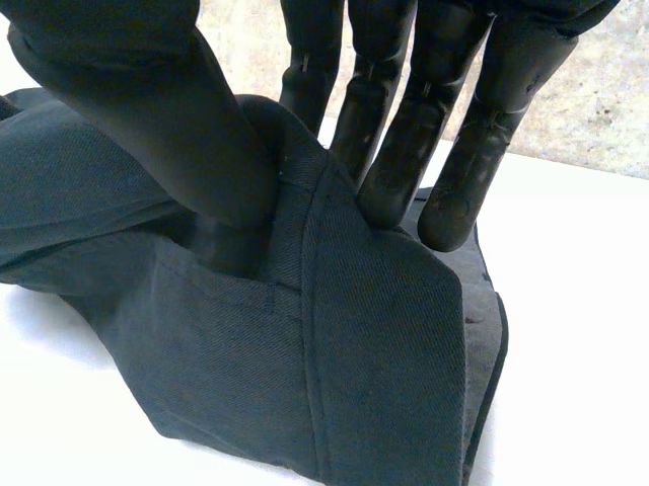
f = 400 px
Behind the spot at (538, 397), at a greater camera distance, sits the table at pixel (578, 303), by 6.6 centimeters.
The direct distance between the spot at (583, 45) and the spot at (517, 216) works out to 26.3 centimeters.
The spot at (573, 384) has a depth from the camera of 27.3 centimeters.
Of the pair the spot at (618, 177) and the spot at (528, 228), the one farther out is the spot at (618, 177).
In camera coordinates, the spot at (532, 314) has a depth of 32.6 centimeters.
